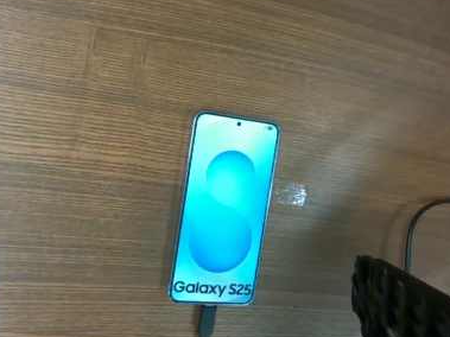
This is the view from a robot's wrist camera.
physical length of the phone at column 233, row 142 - 145 millimeters.
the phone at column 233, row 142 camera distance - 294 millimeters.
